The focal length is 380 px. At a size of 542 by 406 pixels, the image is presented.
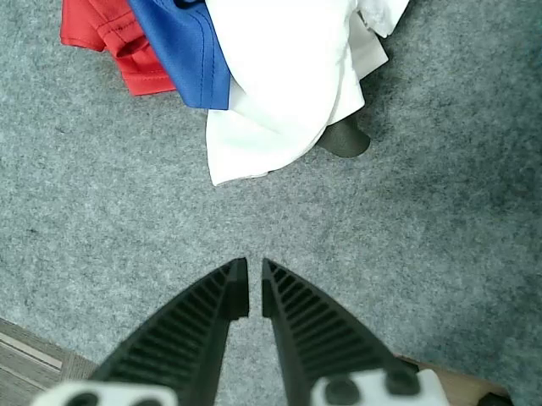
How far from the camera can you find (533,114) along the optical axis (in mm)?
213

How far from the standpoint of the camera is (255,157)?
200mm

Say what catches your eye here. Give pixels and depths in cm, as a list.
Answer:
- red shirt (111, 43): 23.0 cm

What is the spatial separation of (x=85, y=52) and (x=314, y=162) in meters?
0.188

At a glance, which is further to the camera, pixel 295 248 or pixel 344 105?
pixel 295 248

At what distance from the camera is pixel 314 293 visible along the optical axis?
10.9 centimetres

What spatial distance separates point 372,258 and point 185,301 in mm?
155

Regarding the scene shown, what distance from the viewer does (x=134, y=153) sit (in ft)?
0.900

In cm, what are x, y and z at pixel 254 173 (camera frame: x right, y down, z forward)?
(-0.8, -1.6, 19.9)

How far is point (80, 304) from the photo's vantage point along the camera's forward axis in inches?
11.36

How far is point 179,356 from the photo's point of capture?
3.43 inches

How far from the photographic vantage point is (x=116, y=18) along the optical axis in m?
0.231

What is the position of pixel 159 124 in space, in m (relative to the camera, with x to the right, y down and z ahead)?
(-0.077, -0.056, 0.269)

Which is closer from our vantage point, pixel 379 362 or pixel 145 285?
pixel 379 362

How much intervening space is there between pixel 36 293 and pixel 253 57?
0.249 meters

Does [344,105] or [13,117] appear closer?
[344,105]

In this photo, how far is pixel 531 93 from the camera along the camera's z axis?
0.699 feet

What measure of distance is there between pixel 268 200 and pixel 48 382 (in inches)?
48.06
